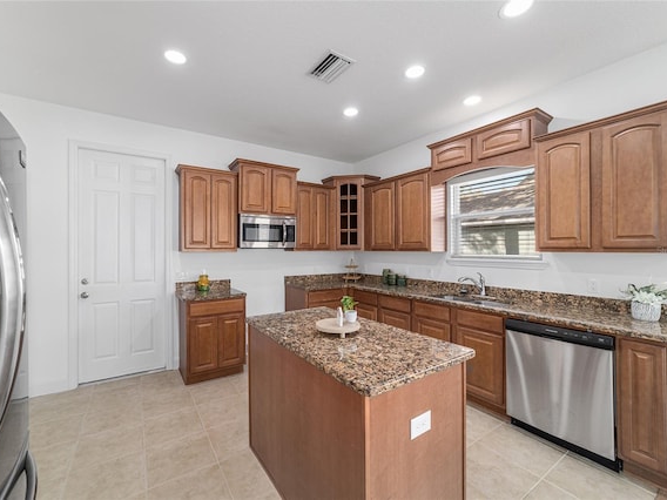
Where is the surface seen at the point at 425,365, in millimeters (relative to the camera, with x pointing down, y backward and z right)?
(503, -1375, 398)

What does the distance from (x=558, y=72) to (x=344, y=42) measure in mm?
1874

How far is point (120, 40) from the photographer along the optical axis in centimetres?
219

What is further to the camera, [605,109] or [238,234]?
[238,234]

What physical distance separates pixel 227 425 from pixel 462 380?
2007 mm

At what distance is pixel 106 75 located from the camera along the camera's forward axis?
2.63 metres

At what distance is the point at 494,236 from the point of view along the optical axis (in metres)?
3.47

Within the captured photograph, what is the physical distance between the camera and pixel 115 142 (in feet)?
11.3

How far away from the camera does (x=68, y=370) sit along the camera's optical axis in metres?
3.18

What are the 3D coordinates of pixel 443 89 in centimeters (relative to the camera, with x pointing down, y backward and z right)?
(-151, -299, 103)

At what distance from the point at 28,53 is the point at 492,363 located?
449cm

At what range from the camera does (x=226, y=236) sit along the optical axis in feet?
12.6

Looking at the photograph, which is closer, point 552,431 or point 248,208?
point 552,431

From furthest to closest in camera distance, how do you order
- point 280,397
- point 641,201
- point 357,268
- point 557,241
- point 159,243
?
point 357,268 > point 159,243 > point 557,241 > point 641,201 > point 280,397

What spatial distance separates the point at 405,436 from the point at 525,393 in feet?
5.65

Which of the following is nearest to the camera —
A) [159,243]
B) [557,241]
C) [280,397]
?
[280,397]

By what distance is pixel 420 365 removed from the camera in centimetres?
138

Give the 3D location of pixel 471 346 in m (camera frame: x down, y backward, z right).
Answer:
(0.90, -2.94, 1.27)

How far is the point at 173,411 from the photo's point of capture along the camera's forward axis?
2.80 metres

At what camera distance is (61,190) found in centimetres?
317

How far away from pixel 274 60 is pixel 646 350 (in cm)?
322

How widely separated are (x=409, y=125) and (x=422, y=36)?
1.63m
